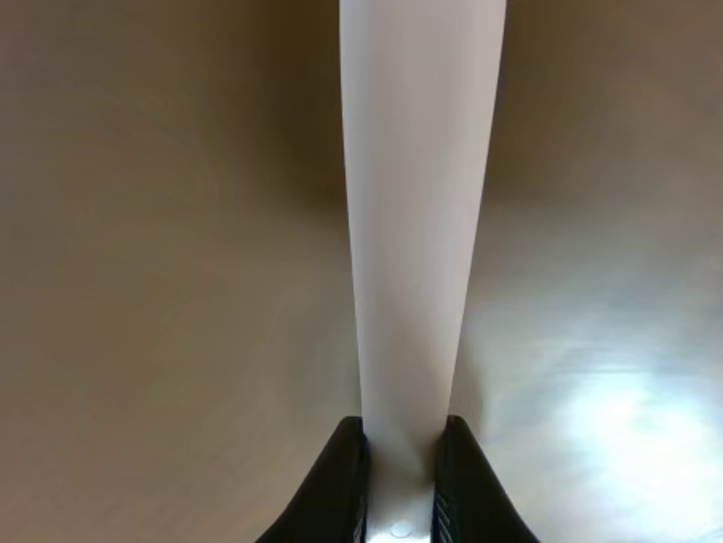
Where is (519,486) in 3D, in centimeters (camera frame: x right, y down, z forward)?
(3.9, 5.3, 12.6)

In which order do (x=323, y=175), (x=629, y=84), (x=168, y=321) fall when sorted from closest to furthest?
(x=629, y=84) < (x=323, y=175) < (x=168, y=321)

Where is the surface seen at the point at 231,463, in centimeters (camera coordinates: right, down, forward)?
(-3.6, 5.3, 14.6)

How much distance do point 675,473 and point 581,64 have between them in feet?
0.31

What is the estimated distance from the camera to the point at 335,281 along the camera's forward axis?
0.12 m

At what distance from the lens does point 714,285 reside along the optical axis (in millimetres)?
100

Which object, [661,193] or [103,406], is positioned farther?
[103,406]

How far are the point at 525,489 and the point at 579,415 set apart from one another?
0.082ft

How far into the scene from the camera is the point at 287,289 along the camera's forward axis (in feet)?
0.40

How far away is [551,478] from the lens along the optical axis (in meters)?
0.12

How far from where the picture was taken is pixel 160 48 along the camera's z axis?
0.11 m

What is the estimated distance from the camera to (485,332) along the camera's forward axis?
115 millimetres

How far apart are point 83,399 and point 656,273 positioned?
0.493 feet

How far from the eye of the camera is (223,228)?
4.80 inches

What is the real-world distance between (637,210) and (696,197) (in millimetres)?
11

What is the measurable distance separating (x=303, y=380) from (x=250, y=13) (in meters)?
0.08

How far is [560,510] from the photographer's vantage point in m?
0.13

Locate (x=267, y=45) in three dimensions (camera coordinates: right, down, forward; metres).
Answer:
(-0.019, -0.045, 0.105)

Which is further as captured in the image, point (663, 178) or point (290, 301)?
point (290, 301)

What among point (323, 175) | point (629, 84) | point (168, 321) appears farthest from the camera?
point (168, 321)

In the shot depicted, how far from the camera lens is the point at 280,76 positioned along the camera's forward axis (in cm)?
10.7

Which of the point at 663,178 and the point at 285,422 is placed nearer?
the point at 663,178
